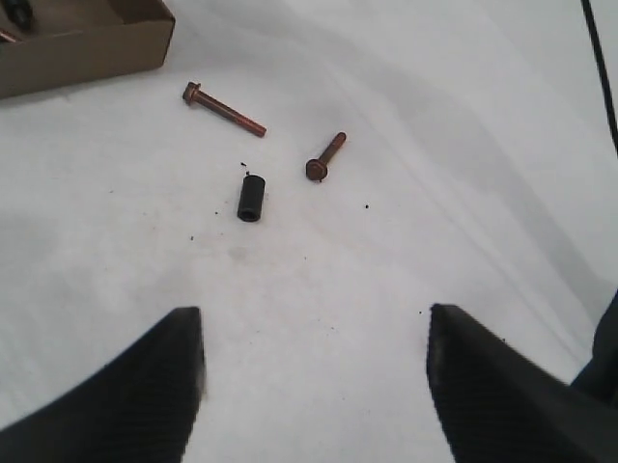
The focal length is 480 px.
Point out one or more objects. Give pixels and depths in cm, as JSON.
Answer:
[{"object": "sleeve", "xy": [251, 198], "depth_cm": 35.6}]

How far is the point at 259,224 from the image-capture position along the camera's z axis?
14.40 inches

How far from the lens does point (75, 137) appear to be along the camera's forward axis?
334 mm

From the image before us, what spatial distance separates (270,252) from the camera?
0.358 m

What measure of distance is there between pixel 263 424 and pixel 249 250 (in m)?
0.118

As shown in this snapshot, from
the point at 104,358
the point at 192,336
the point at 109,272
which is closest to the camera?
the point at 192,336

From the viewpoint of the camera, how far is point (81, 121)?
0.344 meters

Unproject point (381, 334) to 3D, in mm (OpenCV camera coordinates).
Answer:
(55, 94, 364)

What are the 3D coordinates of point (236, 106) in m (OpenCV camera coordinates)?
(-0.065, -0.092, 0.420)

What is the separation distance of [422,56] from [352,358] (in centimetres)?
42.4

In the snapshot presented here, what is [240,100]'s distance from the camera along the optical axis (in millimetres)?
426

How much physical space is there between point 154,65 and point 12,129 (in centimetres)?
12.3

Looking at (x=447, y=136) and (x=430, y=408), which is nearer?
(x=430, y=408)

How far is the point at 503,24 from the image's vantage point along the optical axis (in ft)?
2.487

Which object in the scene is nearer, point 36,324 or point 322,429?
point 36,324

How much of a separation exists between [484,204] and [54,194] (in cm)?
40.3

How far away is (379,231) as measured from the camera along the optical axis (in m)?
0.419

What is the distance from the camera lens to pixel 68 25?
1.248ft
